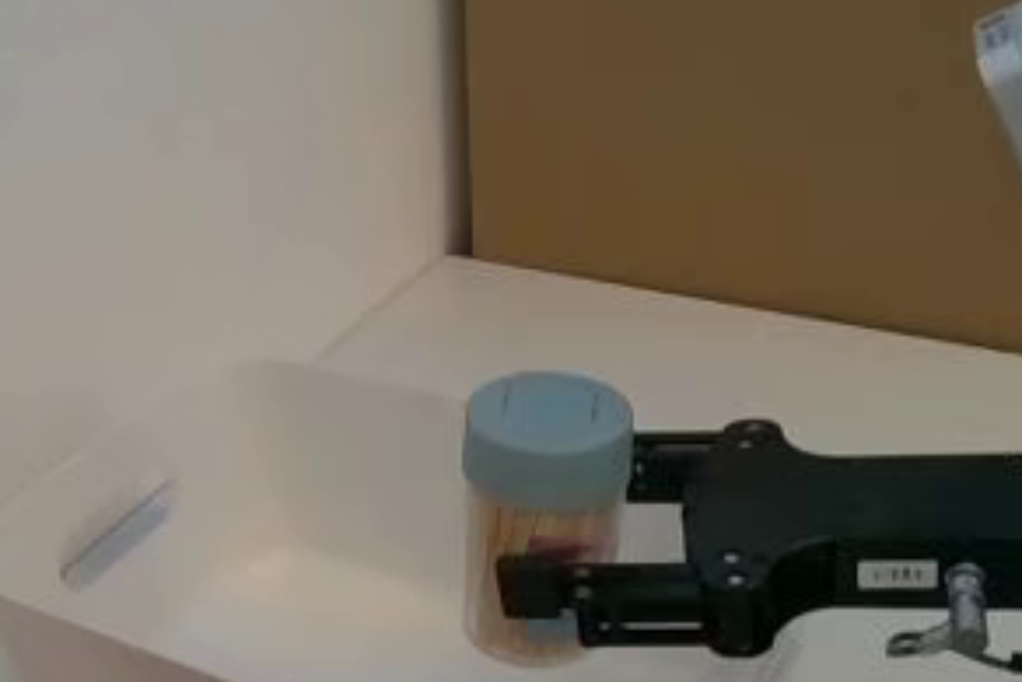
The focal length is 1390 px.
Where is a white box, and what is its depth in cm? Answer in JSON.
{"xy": [225, 592], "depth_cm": 67.8}
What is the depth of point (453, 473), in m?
0.621
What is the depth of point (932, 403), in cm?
78.8
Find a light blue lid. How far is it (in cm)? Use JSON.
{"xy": [551, 435], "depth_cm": 39.7}
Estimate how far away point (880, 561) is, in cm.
38.0
